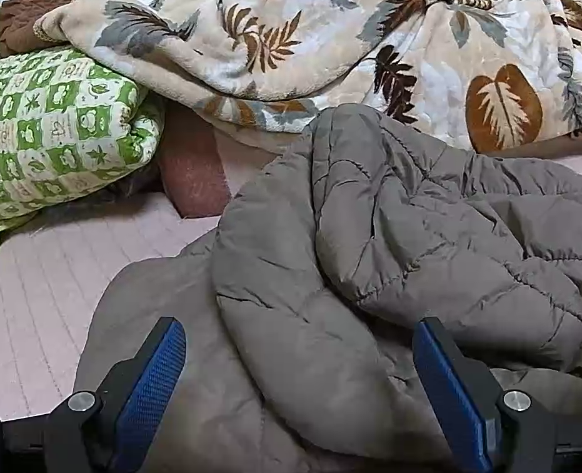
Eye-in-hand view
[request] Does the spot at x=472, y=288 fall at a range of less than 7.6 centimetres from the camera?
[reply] nope
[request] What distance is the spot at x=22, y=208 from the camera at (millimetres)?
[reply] 448 millimetres
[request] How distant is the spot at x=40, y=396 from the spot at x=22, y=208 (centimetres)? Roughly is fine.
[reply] 31 centimetres
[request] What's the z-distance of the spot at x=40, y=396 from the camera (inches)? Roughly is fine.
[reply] 10 inches
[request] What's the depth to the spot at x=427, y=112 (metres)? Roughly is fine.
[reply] 0.45 metres
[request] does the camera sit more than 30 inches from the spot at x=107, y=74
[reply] nope
